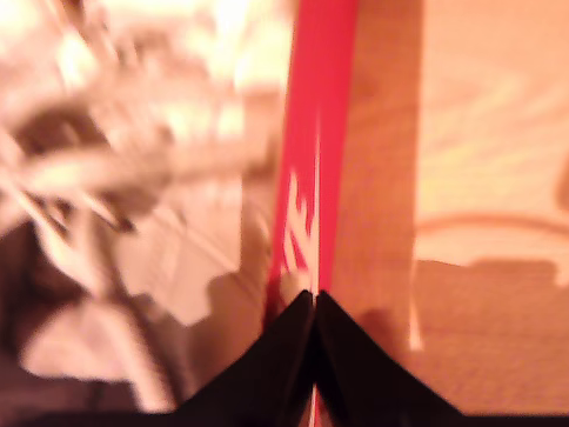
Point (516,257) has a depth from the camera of 18.6 centimetres.
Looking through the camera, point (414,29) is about 21.8 centimetres away.
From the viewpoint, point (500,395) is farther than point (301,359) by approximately 7.8 centimetres.
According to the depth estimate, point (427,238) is 19.6 centimetres from the camera.
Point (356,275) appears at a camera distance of 20.0 centimetres.
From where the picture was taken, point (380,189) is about 20.6 centimetres away.
